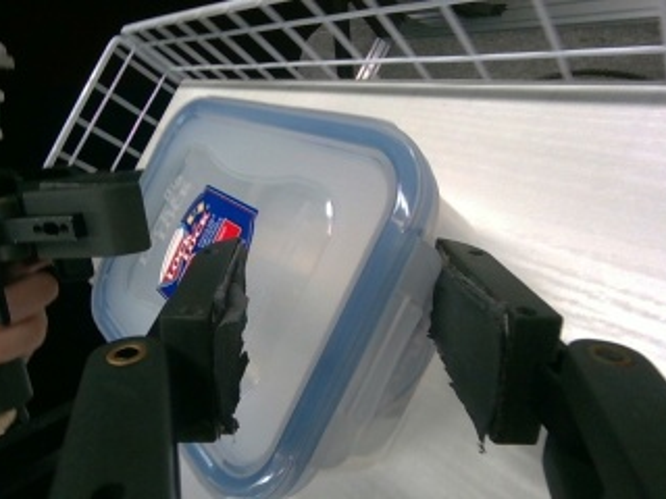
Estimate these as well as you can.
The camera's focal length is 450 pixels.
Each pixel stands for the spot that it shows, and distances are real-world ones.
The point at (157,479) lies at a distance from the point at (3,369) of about 196 millimetres.
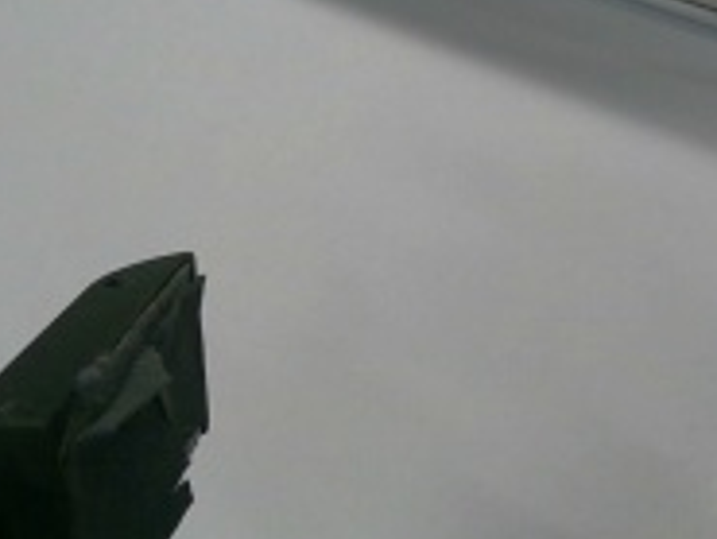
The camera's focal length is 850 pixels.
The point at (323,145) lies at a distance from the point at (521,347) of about 81 millimetres.
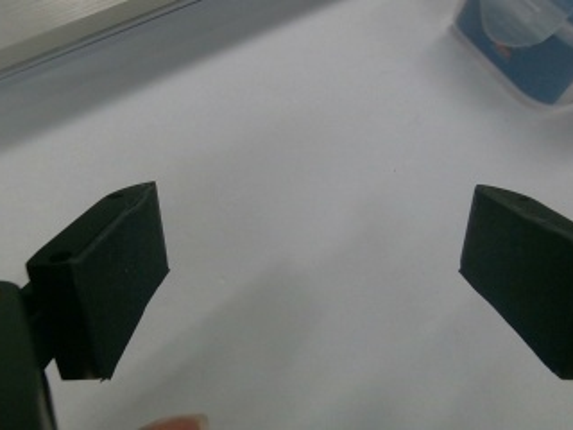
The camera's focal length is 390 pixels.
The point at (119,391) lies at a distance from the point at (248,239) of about 67 millimetres.
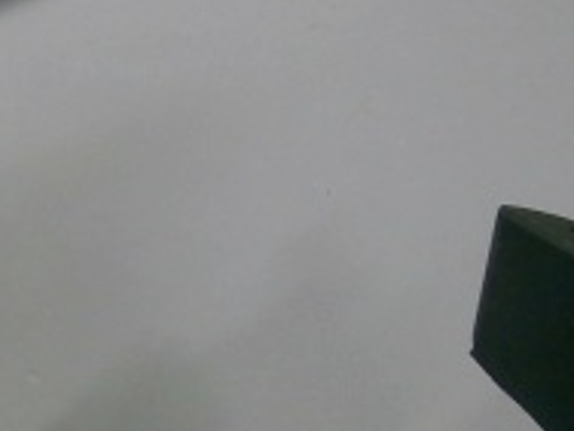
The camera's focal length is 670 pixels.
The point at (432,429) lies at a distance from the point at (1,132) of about 130 millimetres.
